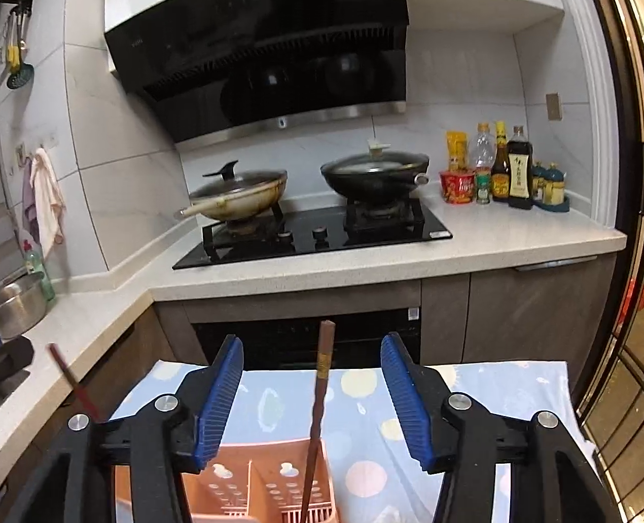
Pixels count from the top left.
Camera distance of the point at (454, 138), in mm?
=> 1034 mm.
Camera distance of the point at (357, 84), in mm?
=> 930 mm.
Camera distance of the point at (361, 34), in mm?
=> 725 mm.
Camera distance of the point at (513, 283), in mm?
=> 658 mm.
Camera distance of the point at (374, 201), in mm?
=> 874 mm.
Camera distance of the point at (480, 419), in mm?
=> 66 mm.
